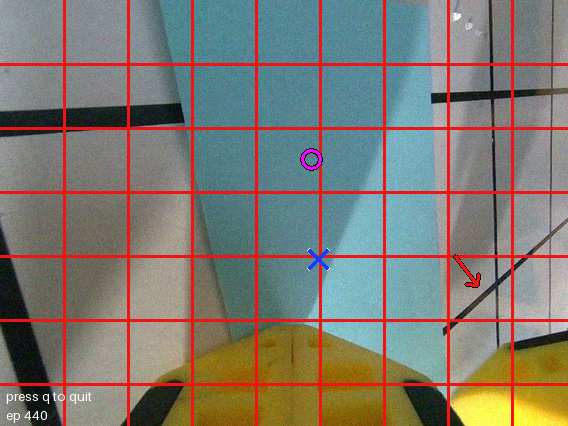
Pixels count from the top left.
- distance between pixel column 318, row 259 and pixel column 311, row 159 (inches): 1
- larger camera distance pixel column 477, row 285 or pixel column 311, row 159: pixel column 477, row 285
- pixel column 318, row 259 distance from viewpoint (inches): 4
